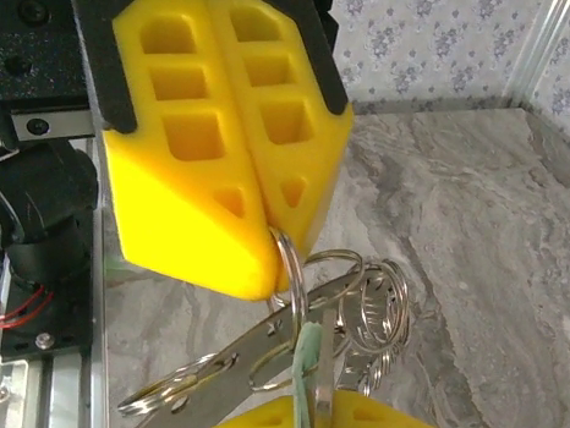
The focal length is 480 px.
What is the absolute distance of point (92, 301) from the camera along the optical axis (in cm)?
44.8

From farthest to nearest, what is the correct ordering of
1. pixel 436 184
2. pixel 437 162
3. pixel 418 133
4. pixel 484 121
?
pixel 484 121 > pixel 418 133 > pixel 437 162 > pixel 436 184

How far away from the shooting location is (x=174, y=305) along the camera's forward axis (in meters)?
0.46

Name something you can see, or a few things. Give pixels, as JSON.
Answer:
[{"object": "keyring", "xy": [295, 295]}, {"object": "flat strip", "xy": [193, 411]}]

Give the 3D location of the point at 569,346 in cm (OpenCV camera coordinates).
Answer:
(28.5, 13.3, 45.5)

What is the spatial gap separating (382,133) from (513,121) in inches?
10.10

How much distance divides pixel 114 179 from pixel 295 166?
3.3 centimetres

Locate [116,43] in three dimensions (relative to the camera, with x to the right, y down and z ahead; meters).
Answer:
(-0.032, -0.032, 0.094)

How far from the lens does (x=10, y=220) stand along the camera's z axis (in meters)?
0.37

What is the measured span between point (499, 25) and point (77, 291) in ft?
2.48

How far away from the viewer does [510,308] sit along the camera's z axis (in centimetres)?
48.6

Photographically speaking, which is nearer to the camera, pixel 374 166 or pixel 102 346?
pixel 102 346

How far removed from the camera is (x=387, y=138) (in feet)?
2.36

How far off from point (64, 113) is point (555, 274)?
0.55 meters

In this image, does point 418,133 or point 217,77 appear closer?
point 217,77

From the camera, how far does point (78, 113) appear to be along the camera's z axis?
0.473 ft

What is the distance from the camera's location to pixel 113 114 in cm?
8.7

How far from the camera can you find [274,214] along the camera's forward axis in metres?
0.09
